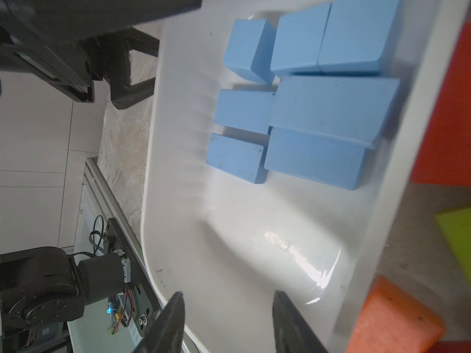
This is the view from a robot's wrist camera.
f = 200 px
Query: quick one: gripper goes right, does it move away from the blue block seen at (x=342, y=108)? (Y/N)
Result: N
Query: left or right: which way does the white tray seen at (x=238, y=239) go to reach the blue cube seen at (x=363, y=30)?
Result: right
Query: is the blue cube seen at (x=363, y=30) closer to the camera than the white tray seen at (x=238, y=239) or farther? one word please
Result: closer
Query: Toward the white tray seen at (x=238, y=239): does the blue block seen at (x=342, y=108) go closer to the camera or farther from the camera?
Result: farther
